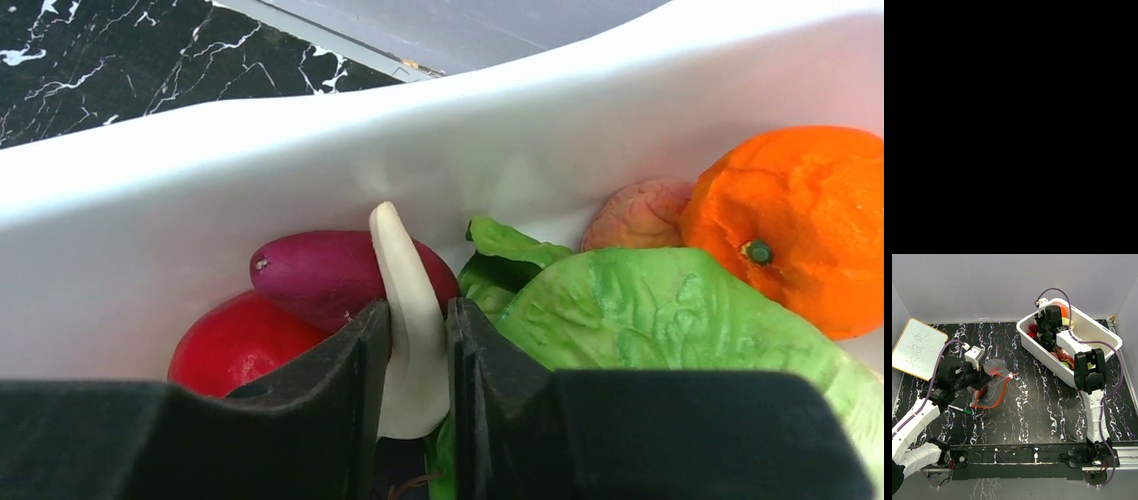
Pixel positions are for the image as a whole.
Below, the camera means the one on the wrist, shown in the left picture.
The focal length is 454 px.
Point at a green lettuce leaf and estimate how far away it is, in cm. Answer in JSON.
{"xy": [667, 314], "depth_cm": 12.5}
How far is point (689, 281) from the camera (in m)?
0.127
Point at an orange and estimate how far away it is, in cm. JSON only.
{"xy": [802, 218], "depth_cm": 12.8}
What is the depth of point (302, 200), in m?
0.125
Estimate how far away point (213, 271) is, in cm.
14.1
